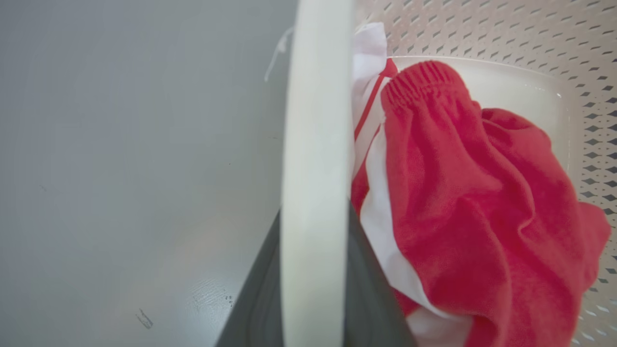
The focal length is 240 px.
- From the camera, how far is the spot at pixel (273, 92) in centimetres?
- Around 30.0 cm
- the depth at the spot at pixel (256, 59) in centimetres?
- Around 30.1 cm
- How much is the distance from the spot at pixel (63, 125) to the spot at pixel (67, 137) in centimetres?
- Around 1.6 cm
- Depth estimate for the spot at pixel (63, 125), please. Report lengths in centimetres.
- Around 27.3 cm
- How far is the spot at pixel (67, 137) from where the picture was taken in centimetres?
- Around 27.3 cm
- Estimate the camera's range to the spot at pixel (103, 22). Report lengths in centimetres.
- Around 28.7 cm
- What depth would a depth sensor at the camera report for the spot at pixel (46, 156) in centimetres?
- Around 26.9 cm
